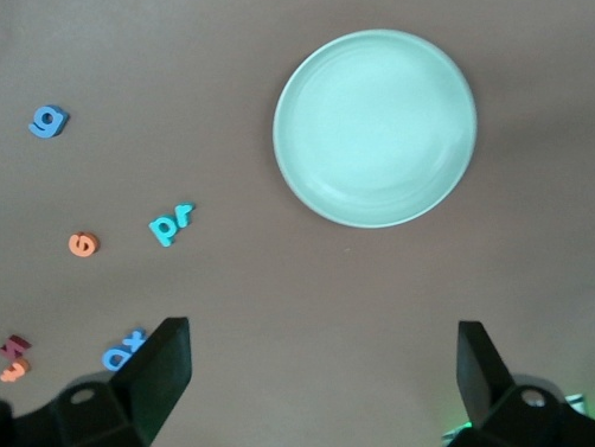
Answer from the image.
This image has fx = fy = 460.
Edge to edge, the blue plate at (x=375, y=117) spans 20 cm.
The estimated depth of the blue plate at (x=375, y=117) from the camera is 47 cm.
